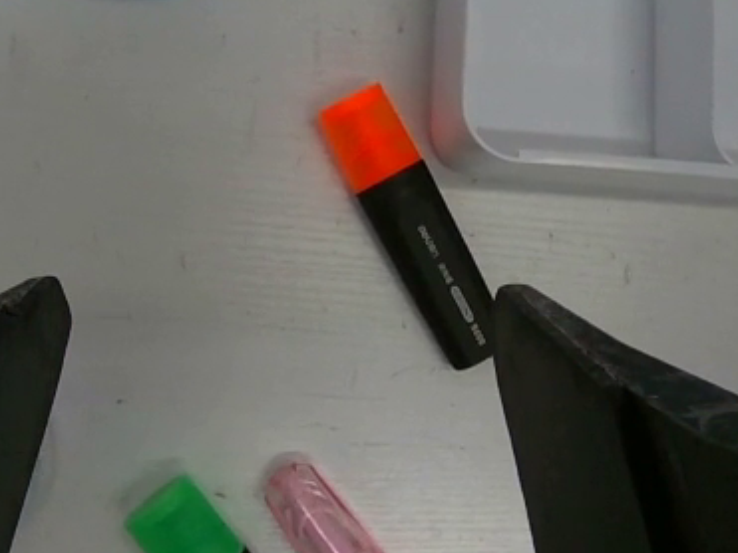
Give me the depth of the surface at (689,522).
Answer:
The surface at (689,522) is at a depth of 0.077 m.
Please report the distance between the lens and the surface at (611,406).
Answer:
From the viewpoint of this photo, the surface at (611,406) is 0.095 m away.
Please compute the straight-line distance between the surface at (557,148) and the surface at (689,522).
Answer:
Between the surface at (557,148) and the surface at (689,522), the distance is 0.236 m.
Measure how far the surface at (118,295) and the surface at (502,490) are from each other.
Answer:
The surface at (118,295) and the surface at (502,490) are 0.154 m apart.
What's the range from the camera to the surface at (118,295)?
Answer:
The picture puts the surface at (118,295) at a depth of 0.268 m.
